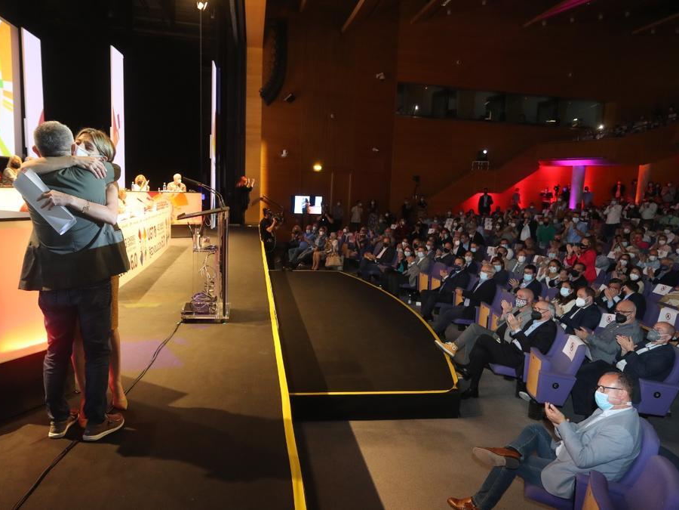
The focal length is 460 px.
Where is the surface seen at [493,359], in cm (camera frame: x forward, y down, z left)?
(464, 101, -148)

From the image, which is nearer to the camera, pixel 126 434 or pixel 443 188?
pixel 126 434

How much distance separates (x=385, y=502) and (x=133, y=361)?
1918 mm

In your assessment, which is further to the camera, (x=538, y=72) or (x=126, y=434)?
(x=538, y=72)

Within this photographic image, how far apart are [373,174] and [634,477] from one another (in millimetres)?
15427

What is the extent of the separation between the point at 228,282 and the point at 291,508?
4.09 metres

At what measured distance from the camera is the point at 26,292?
226cm

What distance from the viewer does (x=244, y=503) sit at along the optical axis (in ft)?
5.79

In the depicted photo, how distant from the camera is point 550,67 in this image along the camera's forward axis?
18.6 m

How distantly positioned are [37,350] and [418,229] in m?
11.2

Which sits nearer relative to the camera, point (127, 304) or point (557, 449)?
point (557, 449)

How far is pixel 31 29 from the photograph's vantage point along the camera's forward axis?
6.96 meters

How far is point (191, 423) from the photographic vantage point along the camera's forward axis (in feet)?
7.62

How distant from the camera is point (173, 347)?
3365mm

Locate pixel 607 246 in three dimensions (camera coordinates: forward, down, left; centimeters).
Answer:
(972, -17, -533)

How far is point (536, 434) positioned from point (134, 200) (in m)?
4.81

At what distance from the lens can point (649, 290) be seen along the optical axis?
21.0 feet

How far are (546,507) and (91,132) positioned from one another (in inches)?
130

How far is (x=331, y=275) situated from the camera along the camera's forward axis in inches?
346

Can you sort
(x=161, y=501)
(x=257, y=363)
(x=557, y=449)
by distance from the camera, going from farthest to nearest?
(x=257, y=363), (x=557, y=449), (x=161, y=501)

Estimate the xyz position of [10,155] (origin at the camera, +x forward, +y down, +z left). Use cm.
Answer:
(648, -148, 491)

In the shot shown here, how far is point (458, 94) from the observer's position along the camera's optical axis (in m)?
18.0

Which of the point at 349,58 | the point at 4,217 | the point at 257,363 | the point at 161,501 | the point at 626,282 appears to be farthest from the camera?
the point at 349,58
